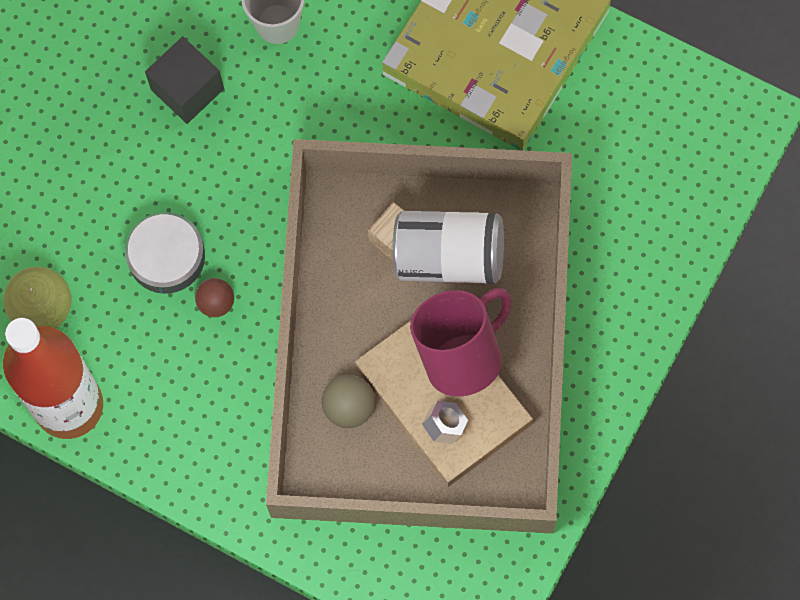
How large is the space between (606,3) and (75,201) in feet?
2.054

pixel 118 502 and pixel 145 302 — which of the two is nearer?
pixel 145 302

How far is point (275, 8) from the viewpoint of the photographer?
2759 mm

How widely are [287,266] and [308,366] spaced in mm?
118

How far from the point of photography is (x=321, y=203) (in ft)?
8.848

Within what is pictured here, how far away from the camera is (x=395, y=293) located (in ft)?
8.752

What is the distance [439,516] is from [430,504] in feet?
0.060

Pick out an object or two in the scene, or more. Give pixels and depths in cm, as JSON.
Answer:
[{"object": "ball", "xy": [214, 297], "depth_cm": 263.0}, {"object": "cup", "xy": [274, 18], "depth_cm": 275.6}]

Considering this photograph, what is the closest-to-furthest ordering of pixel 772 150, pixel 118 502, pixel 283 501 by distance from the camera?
pixel 283 501 < pixel 772 150 < pixel 118 502

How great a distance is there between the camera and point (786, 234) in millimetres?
3332

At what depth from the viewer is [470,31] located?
270.8cm

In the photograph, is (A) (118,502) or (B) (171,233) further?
(A) (118,502)

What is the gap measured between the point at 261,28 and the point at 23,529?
34.85 inches

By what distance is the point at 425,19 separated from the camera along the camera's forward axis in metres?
2.713

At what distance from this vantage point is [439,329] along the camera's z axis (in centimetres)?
260.0

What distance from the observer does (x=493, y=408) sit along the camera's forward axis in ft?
8.539

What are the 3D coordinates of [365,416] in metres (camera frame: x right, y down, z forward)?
(-0.036, 0.123, 2.592)

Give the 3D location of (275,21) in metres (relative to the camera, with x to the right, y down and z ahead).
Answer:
(-0.140, -0.313, 2.755)
